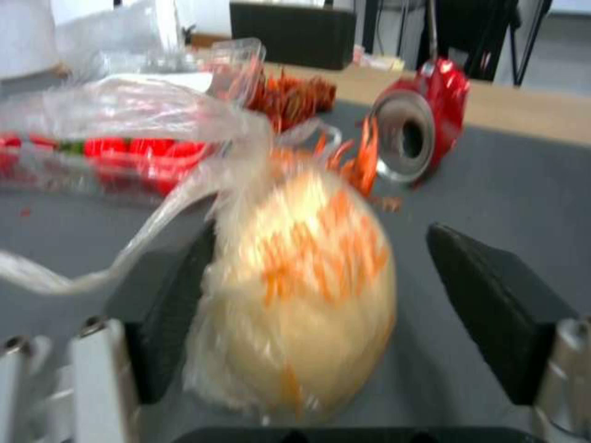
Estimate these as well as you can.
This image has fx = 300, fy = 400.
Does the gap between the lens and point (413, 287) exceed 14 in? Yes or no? No.
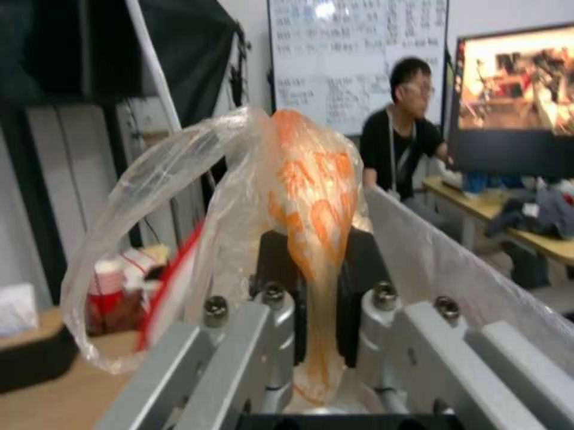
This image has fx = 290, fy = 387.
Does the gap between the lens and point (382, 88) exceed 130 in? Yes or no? No.
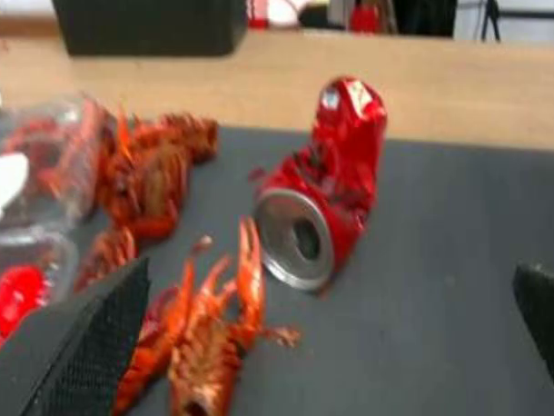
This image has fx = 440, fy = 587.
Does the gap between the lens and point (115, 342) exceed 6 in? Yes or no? No.
